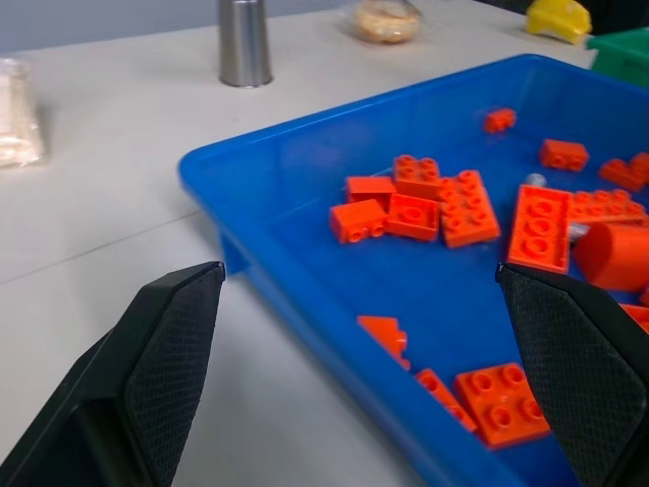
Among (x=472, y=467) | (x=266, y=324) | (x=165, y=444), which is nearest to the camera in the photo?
(x=165, y=444)

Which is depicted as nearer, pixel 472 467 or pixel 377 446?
pixel 472 467

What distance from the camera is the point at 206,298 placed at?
0.292ft

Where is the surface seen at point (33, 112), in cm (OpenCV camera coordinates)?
(-22.2, -10.2, 30.5)

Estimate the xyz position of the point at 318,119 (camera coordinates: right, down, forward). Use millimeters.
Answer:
(-2, -76, 241)

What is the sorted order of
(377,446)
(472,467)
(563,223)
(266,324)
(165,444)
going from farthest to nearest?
(563,223), (266,324), (377,446), (472,467), (165,444)

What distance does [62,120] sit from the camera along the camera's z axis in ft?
1.151

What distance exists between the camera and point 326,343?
0.438ft

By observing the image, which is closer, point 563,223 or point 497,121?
point 563,223

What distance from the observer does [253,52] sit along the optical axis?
0.409 metres

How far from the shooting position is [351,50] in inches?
20.94

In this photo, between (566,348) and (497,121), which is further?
(497,121)

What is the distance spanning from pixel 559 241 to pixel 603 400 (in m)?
0.202

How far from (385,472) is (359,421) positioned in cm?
2.2

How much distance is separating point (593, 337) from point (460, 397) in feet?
0.385

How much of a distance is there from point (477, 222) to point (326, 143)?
10.5 centimetres

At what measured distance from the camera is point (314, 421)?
0.556 ft

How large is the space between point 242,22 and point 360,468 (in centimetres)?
39.7

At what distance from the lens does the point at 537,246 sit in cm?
23.6

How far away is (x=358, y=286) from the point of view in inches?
8.78

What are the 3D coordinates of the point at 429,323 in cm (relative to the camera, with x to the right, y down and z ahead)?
(5.5, 4.1, 20.6)

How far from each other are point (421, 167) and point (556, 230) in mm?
94

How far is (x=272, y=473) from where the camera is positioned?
15.3 centimetres
